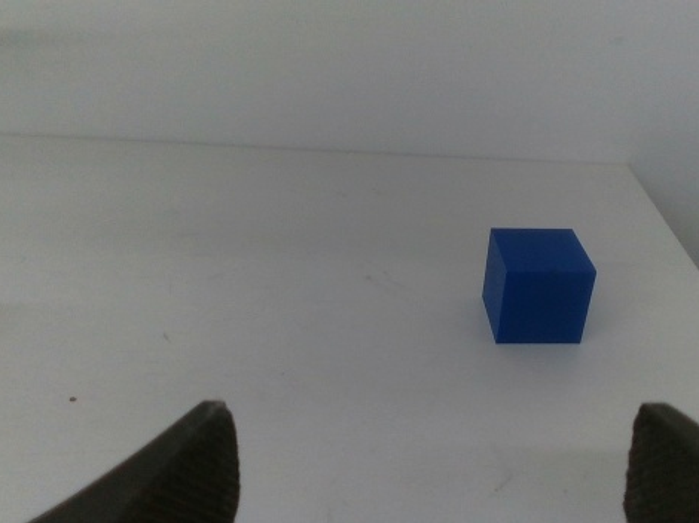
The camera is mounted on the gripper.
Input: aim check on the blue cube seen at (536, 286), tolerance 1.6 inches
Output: Nope.
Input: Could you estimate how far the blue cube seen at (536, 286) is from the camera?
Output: Around 15.0 inches.
